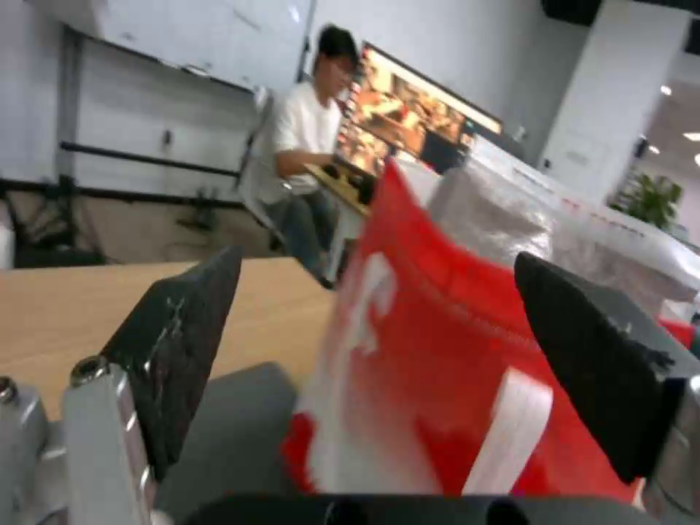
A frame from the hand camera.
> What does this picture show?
A gripper with two dark fingers is held in front of a red and white package on a table, while a person in a white shirt sits at a desk with a large screen in the background.
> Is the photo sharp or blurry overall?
Somewhat blurry
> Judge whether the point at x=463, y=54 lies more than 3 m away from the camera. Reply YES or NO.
YES
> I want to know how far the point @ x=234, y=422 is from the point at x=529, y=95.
roughly 5.89 m
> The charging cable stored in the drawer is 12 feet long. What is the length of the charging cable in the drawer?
12 feet
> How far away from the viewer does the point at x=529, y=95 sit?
roughly 5.20 m
